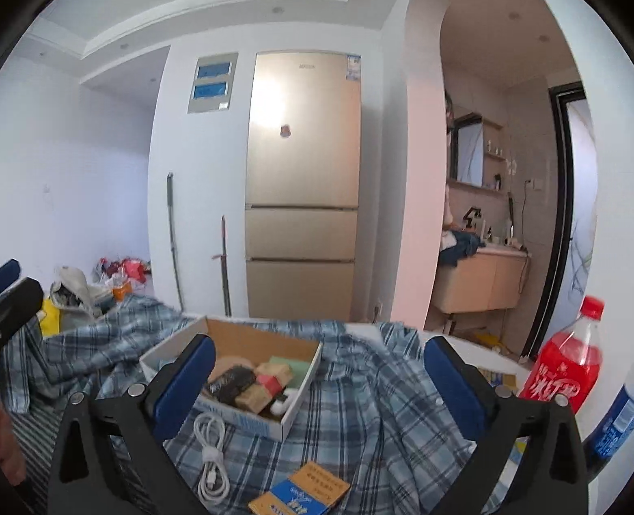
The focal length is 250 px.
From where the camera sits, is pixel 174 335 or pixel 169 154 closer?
pixel 174 335

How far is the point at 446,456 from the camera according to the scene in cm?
17.9

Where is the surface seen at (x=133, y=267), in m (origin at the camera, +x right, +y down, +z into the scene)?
(-2.212, 0.099, 2.412)

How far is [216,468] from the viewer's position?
173 millimetres

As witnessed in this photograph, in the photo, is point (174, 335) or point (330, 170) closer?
point (174, 335)

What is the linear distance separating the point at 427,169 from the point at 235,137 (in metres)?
1.22

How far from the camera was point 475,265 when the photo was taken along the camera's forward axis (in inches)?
49.71

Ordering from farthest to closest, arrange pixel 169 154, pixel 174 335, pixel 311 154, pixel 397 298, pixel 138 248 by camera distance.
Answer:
1. pixel 138 248
2. pixel 169 154
3. pixel 397 298
4. pixel 311 154
5. pixel 174 335

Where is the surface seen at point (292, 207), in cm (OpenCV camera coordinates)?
(-11.1, -22.4, 111.2)

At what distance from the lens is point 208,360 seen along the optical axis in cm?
9.4

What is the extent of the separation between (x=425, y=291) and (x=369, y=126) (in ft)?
3.76

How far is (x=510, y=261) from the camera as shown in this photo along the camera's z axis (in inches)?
49.87

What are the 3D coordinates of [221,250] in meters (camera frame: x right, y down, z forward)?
(-0.669, -0.051, 1.652)

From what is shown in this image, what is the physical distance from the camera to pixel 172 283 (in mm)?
1693

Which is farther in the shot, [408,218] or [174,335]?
[408,218]

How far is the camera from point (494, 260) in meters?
1.26

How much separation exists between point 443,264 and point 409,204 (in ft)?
1.41

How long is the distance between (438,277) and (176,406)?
5.033 ft

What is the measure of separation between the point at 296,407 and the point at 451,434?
0.21 m

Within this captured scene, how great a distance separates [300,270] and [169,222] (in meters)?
1.13

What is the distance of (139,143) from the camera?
257.4 cm

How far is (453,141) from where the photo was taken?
163.5cm

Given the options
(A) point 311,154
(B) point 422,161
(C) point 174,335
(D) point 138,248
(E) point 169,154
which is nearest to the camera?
(C) point 174,335
